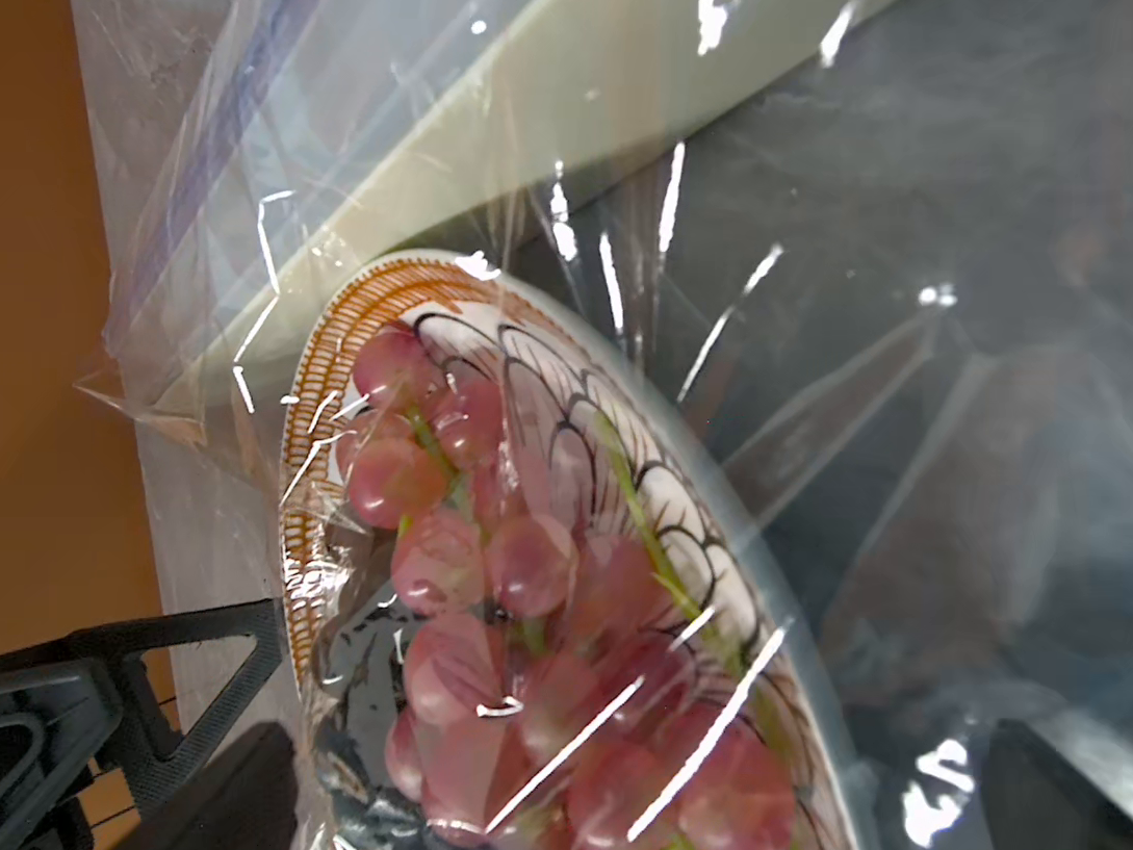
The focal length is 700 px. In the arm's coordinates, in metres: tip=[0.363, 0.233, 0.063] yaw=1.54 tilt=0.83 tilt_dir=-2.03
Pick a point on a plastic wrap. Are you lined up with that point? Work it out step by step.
Plastic wrap: at (1110, 253)
Spot straight below the gripper: (834, 621)
Offset right in the image ≈ 0.038 m
Offset up in the image ≈ 0.064 m
Image right, in the arm's axes = (cos(yaw), sin(yaw)) = (cos(1.54), sin(1.54)) = (0.031, 1.000)
Image up, in the arm's axes = (-sin(yaw), cos(yaw)) = (-1.000, 0.031)
Move = offset right × image right + offset up × image up = 0.038 × (0.031, 1.000) + 0.064 × (-1.000, 0.031) = (-0.063, 0.040) m
Target = tip + move = (0.363, 0.233) + (-0.063, 0.040) = (0.300, 0.273) m
Length of the move = √((-0.063)² + 0.040²) = 0.075 m
Lined up (within 0.02 m)? 0.075 ≥ 0.02, so no
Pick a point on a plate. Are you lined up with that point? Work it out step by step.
Plate: at (486, 322)
Spot straight below the gripper: (834, 621)
Offset right in the image ≈ -0.060 m
Offset up in the image ≈ 0.051 m
Image right, in the arm's axes = (cos(yaw), sin(yaw)) = (cos(1.54), sin(1.54)) = (0.031, 1.000)
Image up, in the arm's axes = (-sin(yaw), cos(yaw)) = (-1.000, 0.031)
Move = offset right × image right + offset up × image up = -0.060 × (0.031, 1.000) + 0.051 × (-1.000, 0.031) = (-0.053, -0.058) m
Target = tip + move = (0.363, 0.233) + (-0.053, -0.058) = (0.310, 0.175) m
Length of the move = √((-0.053)² + (-0.058)²) = 0.079 m
Lined up (within 0.02 m)? 0.079 ≥ 0.02, so no
